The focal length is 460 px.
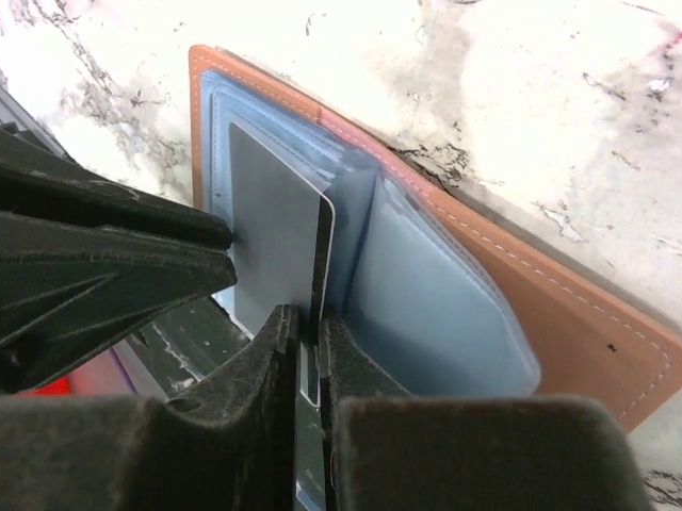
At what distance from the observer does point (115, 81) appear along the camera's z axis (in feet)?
0.736

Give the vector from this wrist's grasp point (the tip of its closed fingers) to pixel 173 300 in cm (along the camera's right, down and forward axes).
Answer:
(-4.5, -0.5, 0.1)

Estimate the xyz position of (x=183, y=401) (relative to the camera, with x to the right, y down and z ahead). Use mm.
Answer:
(-26, 24, 75)

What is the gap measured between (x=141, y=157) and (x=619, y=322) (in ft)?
0.719

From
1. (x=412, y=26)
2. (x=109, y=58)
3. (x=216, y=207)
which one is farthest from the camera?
(x=109, y=58)

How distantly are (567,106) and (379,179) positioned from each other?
45 mm

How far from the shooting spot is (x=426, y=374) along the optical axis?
0.120 meters

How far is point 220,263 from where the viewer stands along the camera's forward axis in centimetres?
14.6

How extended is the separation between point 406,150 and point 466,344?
4.9 cm

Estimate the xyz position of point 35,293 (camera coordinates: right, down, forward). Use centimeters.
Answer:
(-8.5, 1.0, 12.5)

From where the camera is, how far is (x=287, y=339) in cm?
11.1

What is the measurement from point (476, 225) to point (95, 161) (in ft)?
0.864

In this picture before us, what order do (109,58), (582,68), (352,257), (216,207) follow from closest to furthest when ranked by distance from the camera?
(582,68) → (352,257) → (216,207) → (109,58)

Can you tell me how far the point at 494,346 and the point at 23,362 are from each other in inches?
5.43

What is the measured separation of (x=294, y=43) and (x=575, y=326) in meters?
0.102

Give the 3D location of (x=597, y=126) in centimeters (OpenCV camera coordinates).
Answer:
(4.6, -2.3, 8.4)

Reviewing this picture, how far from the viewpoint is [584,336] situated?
9.3 cm

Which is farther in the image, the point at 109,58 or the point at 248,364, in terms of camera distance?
the point at 109,58

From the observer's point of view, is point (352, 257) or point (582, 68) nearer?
point (582, 68)

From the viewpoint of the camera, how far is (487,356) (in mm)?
105

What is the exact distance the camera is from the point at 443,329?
112 millimetres

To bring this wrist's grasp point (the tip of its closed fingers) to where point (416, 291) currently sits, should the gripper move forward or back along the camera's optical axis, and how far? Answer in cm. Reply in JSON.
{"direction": "back", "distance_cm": 3.4}

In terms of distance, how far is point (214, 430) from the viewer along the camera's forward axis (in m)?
0.042

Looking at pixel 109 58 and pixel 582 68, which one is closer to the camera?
pixel 582 68

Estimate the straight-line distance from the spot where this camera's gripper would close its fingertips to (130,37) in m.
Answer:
0.150

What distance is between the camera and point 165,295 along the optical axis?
146mm

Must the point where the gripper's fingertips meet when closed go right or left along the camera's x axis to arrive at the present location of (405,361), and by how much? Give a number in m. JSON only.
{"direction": "right", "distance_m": 0.027}
